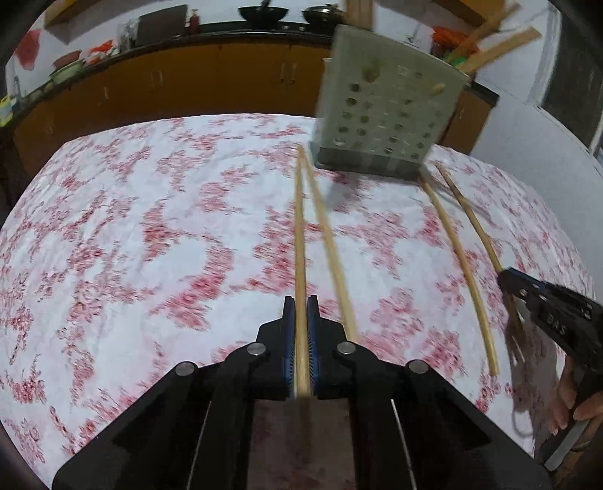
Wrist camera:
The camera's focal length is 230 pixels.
Operator: Depth reading at pixel <484, 196>?
(a) 1195mm
(b) 271mm
(c) 569mm
Robot: b
Operator: How far is the pale perforated utensil holder near <388, 105> from me, looking through this camera?
(a) 171mm
(b) 246mm
Robot: a
Operator: Determine the distance from the pale perforated utensil holder near <388, 105> to pixel <370, 287>.
(a) 85mm
(b) 158mm
Robot: b
Operator: For this image, determine the depth of pixel <466, 284>.
(a) 241mm
(b) 159mm
Robot: b
Operator: i need the depth for pixel <361, 84>
(a) 35mm
(b) 57mm
(c) 155mm
(d) 94mm
Robot: c
Operator: What's the z-distance of pixel <201, 137> from the camera?
(a) 240mm
(b) 110mm
Robot: a
